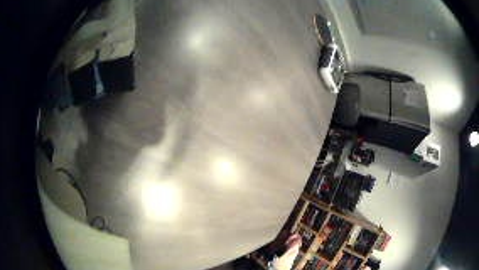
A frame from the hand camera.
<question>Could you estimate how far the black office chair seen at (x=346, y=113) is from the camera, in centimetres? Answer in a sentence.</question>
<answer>The image puts the black office chair seen at (x=346, y=113) at a depth of 110.3 cm.</answer>
